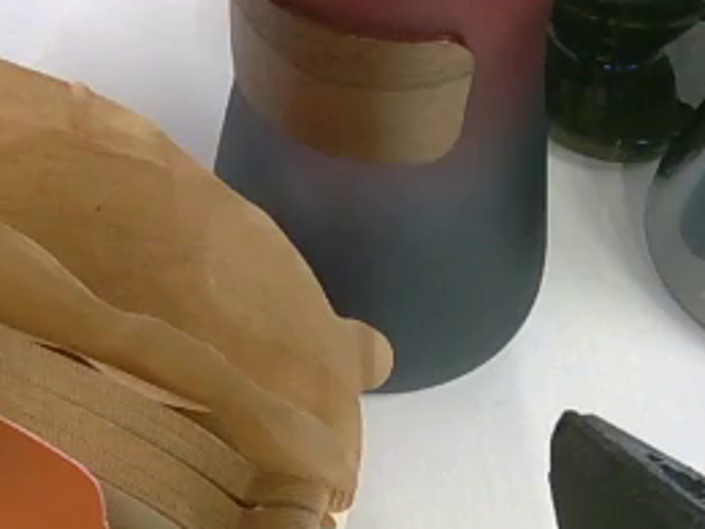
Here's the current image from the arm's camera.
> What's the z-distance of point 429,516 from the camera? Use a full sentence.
The distance between the lens and point 429,516 is 246 mm.
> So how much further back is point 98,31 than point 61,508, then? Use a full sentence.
Depth-wise, point 98,31 exceeds point 61,508 by 200 mm.
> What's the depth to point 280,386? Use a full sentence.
The camera is separated from point 280,386 by 190 mm.
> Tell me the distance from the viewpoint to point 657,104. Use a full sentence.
The distance from the camera to point 657,104 is 317 mm.
